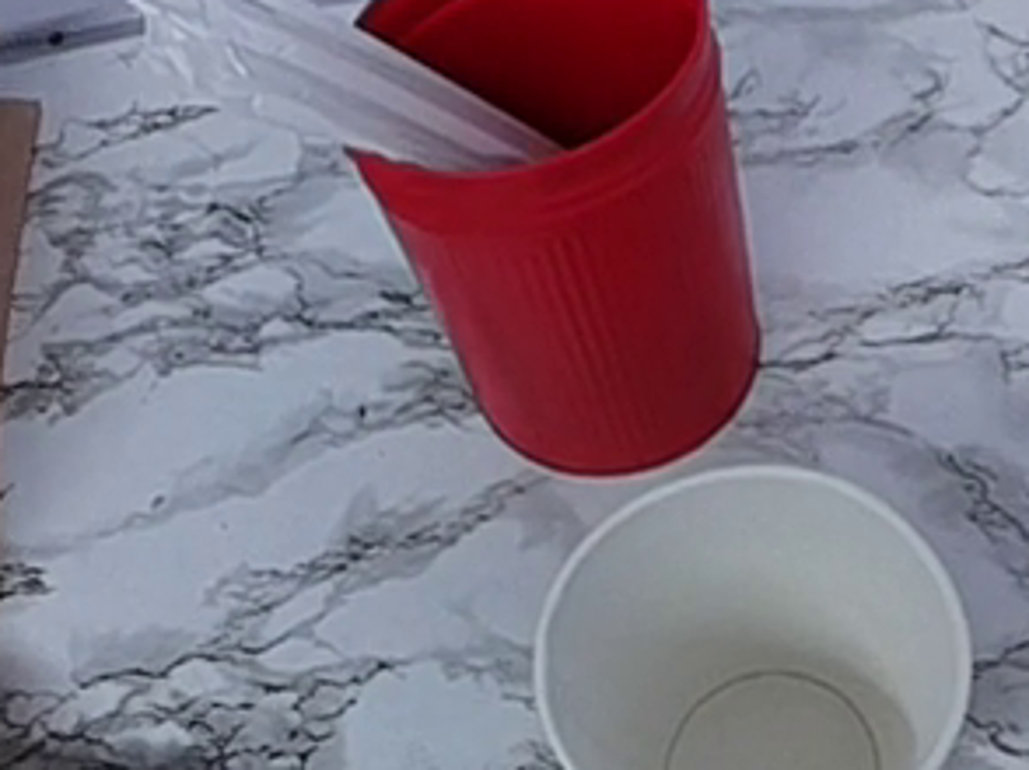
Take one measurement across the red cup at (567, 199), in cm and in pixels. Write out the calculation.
True size ≈ 9.6 cm
Edge pixels: (392, 226), (735, 174)
Size in the image = √((735 - 392)² + (226 - 174)²) = 347 px
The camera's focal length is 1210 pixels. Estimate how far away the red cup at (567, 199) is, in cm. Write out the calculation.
Depth = focal length × true size / size in the image = 1210 × 9.6 / 347 = 33.5 cm
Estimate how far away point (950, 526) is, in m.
0.380
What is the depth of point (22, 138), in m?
0.559
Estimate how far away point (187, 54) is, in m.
0.242
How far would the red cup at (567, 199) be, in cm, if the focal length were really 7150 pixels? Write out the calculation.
Depth = focal length × true size / size in the image = 7150 × 9.6 / 347 = 197.8 cm
